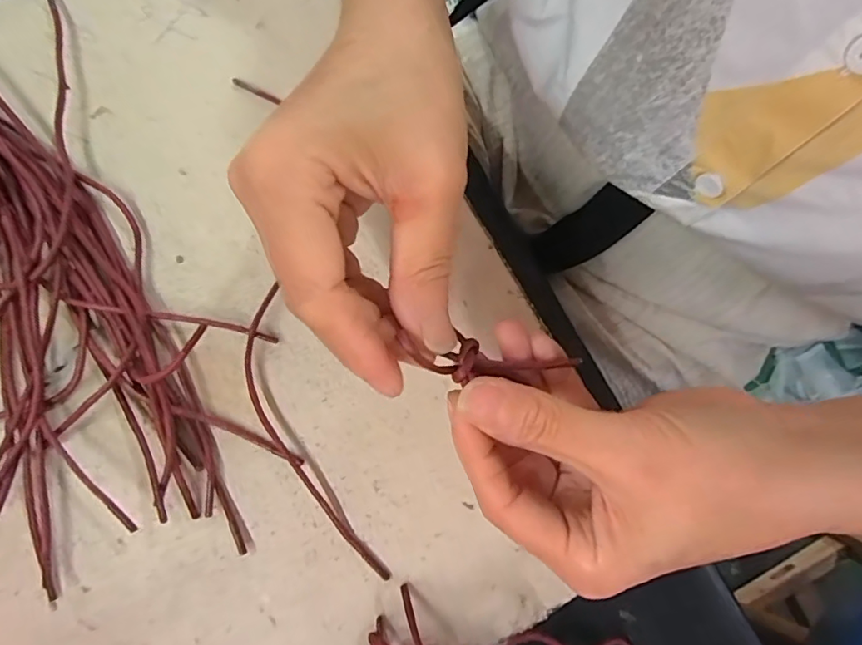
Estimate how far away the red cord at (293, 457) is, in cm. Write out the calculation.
Endpoints: (274, 282), (389, 580)
Actual size ~ 14.1 cm
Apparent size = sqrt((389 - 274)**2 + (580 - 282)**2) = 319 px
Focal length ~ 530 px
Depth = focal length * actual size / apparent size = 530 * 14.1 / 319 = 23.4 cm
